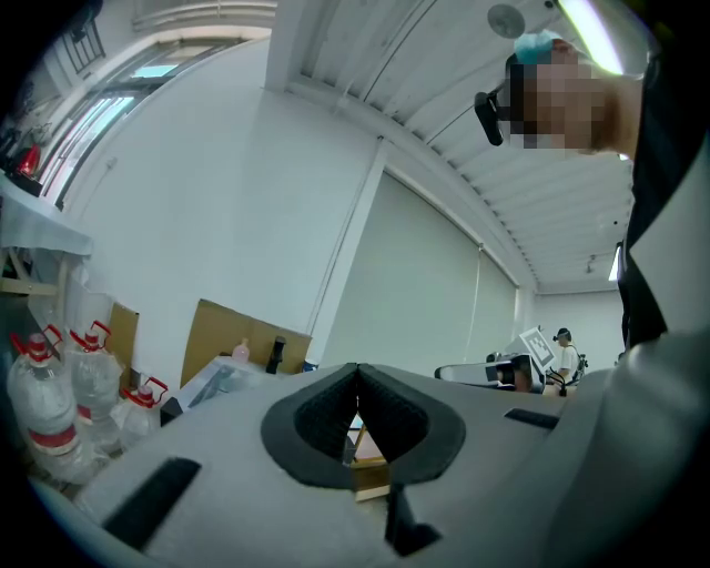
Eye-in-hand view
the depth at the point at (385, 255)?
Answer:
136.6 centimetres.
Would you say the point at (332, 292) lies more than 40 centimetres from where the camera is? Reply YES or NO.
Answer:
YES.
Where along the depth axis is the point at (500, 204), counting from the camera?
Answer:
169.3 centimetres.
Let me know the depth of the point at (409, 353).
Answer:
136.9 centimetres.
